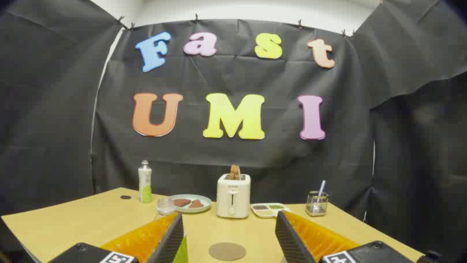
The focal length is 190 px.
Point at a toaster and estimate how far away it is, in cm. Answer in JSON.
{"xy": [233, 195], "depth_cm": 63.9}
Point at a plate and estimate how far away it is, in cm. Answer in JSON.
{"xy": [191, 203], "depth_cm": 77.8}
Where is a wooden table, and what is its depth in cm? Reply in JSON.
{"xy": [88, 225], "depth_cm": 38.1}
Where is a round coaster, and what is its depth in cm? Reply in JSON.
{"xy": [227, 251], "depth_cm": 38.4}
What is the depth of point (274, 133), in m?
0.998
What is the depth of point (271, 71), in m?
1.023
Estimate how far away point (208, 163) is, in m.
0.975
